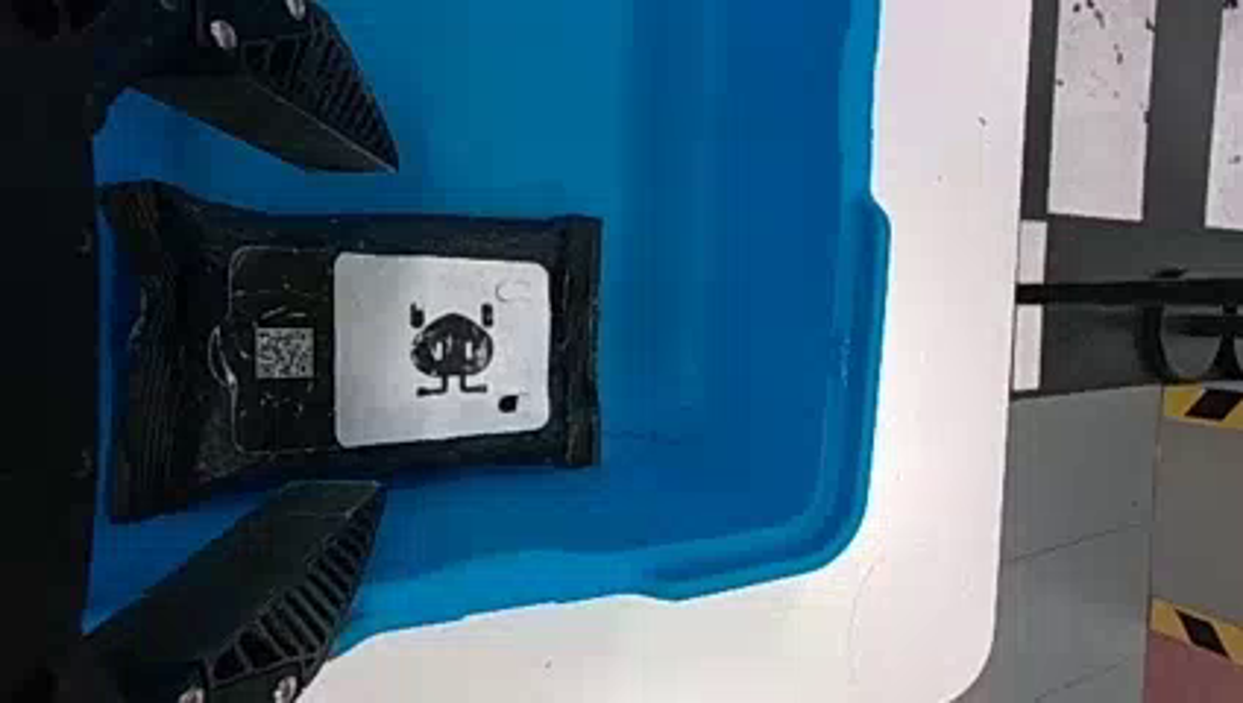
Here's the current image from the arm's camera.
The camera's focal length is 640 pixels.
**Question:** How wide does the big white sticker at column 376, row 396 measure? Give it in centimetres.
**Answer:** about 6.4 centimetres

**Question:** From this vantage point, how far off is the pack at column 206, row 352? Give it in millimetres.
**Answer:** about 167 millimetres

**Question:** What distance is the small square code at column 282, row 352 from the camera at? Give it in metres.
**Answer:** about 0.172 metres

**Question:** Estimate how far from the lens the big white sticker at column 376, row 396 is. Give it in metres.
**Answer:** about 0.184 metres

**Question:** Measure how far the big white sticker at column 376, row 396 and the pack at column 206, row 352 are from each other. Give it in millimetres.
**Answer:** about 44 millimetres

